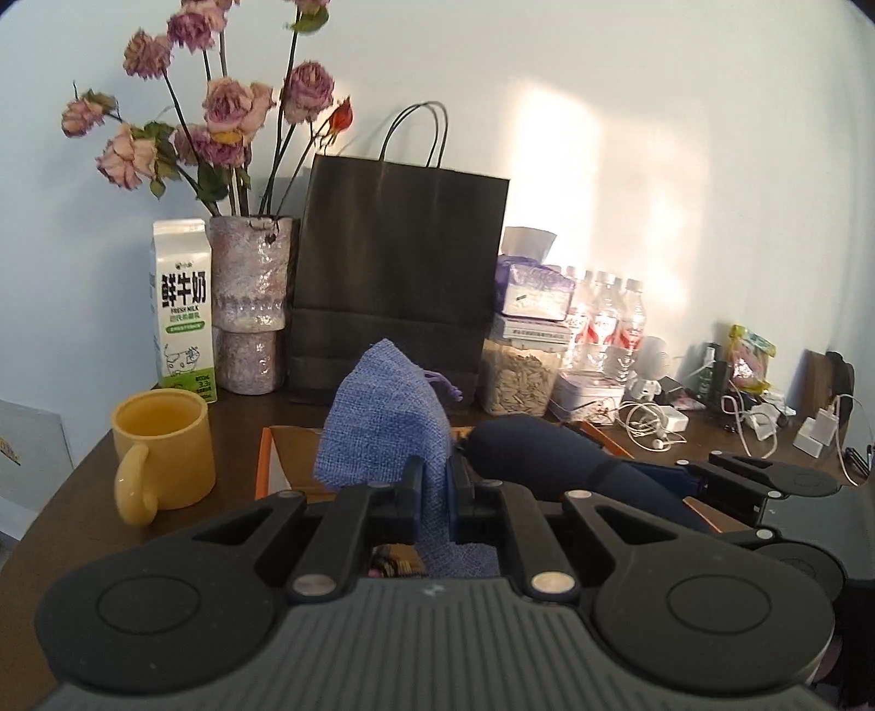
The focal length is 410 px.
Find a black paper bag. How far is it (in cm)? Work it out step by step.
Pixel: (399, 245)
Edges: (297, 266), (492, 291)
Span in pixels = √((492 − 297)² + (291 − 266)²) = 197 px
True span ≈ 25.2 cm
Distance = focal length × true span ÷ span in pixels = 410 × 25.2 ÷ 197 = 52.4 cm
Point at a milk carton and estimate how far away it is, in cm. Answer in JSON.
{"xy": [180, 275], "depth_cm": 40.3}
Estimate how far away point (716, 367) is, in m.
0.72
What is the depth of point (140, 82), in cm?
42.0
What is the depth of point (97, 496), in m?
0.27
